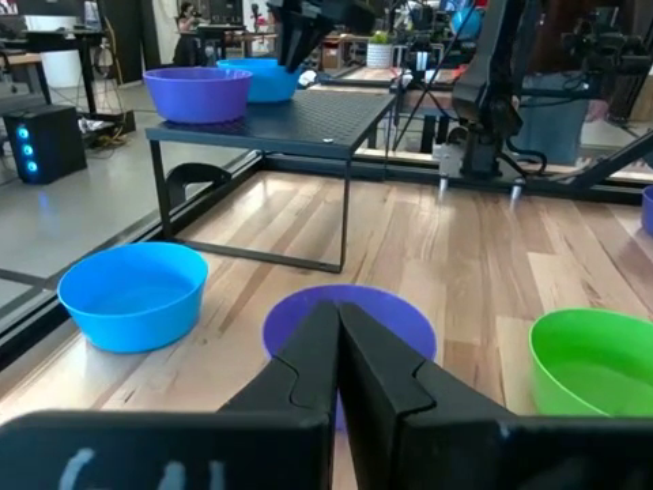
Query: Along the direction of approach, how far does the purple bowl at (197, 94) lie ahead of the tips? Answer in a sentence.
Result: Only counting the approach direction, the purple bowl at (197, 94) is forward of the fingertip plane by 366 millimetres.
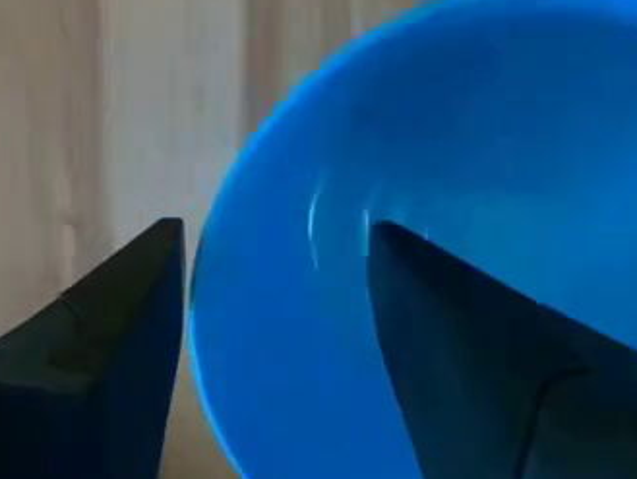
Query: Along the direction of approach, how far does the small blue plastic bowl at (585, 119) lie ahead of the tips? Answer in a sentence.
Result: Only counting the approach direction, the small blue plastic bowl at (585, 119) is forward of the fingertip plane by 22 millimetres.
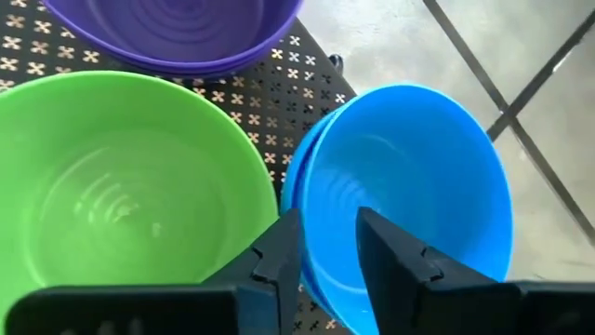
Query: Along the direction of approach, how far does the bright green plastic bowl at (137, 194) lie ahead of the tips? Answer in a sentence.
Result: Only counting the approach direction, the bright green plastic bowl at (137, 194) is forward of the fingertip plane by 48 millimetres.
